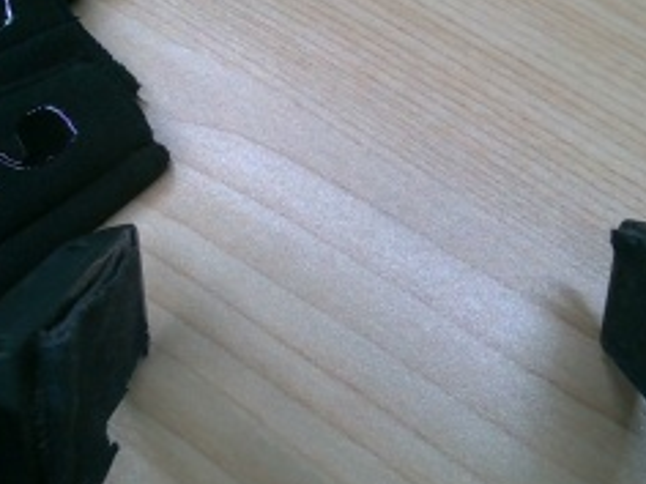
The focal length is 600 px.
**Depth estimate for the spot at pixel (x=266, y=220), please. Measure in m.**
About 0.114 m

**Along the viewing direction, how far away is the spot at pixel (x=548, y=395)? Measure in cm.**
About 10.3 cm

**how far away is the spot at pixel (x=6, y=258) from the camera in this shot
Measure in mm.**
About 109 mm

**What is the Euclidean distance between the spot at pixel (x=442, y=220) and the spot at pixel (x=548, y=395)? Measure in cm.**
About 3.6 cm

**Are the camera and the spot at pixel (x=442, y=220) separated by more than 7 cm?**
Yes

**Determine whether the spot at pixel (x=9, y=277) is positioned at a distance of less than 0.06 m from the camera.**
No

